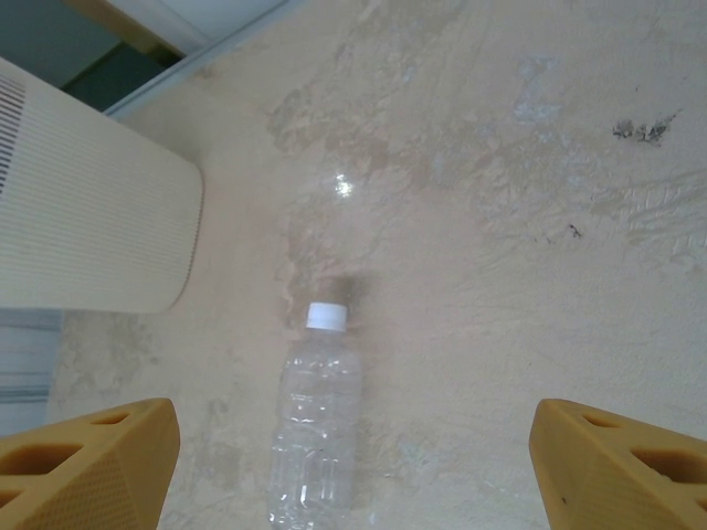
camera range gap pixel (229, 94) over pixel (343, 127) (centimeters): 12.7
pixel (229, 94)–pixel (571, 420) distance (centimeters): 56.7
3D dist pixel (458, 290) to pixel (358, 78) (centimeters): 23.9
